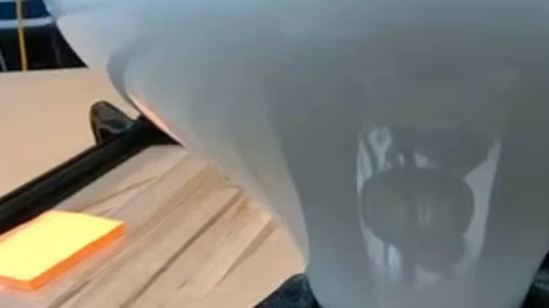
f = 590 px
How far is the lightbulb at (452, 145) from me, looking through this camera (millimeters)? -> roughly 63 millimeters
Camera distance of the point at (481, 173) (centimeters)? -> roughly 6.5 centimeters
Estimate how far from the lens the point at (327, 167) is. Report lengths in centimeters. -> roughly 7.0 centimeters
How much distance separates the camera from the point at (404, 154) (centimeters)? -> roughly 6.5 centimeters
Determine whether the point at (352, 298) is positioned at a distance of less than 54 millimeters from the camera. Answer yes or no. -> no
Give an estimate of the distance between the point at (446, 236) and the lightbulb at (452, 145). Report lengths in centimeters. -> roughly 1.5 centimeters
